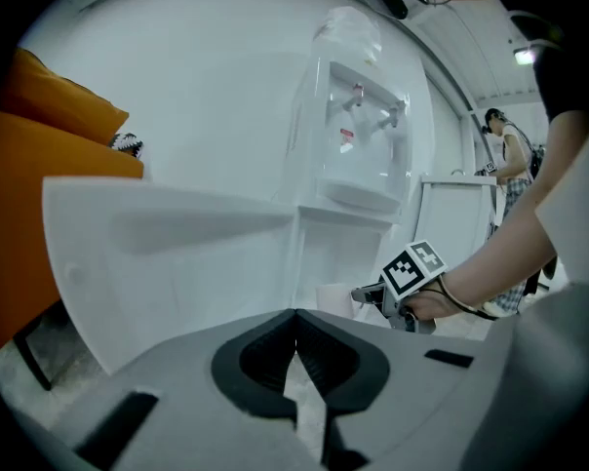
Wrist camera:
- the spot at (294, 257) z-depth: 31 centimeters
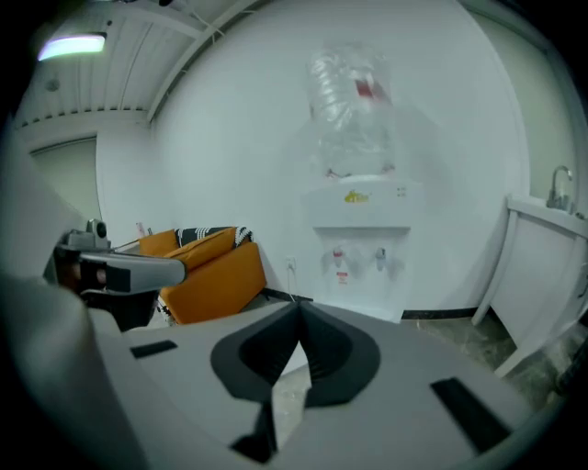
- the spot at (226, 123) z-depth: 82 centimeters
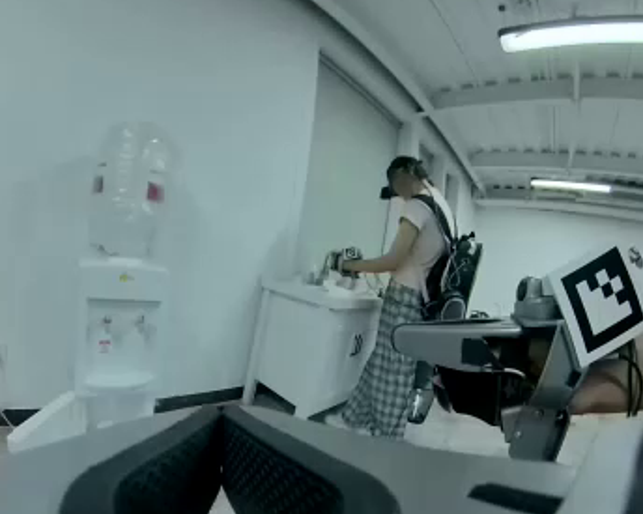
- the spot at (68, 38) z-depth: 69 centimeters
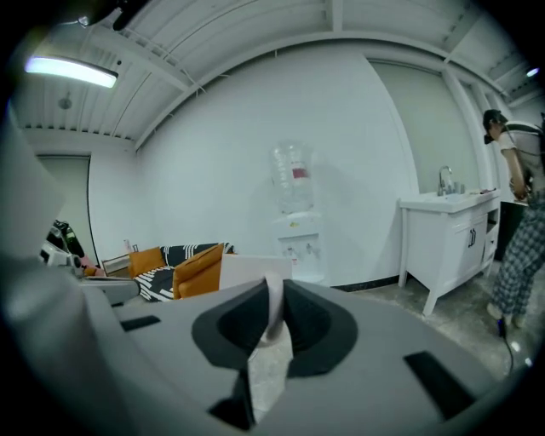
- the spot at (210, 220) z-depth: 140 centimeters
